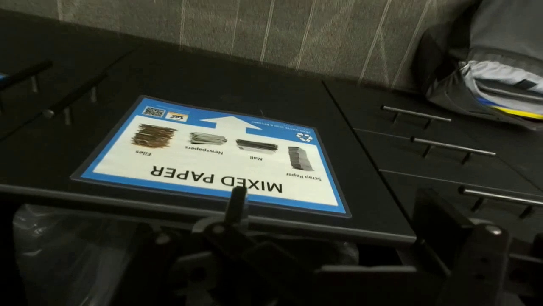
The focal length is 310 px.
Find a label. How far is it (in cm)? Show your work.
Location: (185, 149)
Endpoints: (110, 137), (329, 168)
Size in the image = √((329 - 110)² + (168 - 137)²) = 221 px
True size ≈ 28.3 cm
Distance = focal length · true size / size in the image = 310 · 28.3 / 221 = 39.7 cm
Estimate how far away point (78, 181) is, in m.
0.30
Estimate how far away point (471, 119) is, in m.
0.85
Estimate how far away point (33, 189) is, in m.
0.28
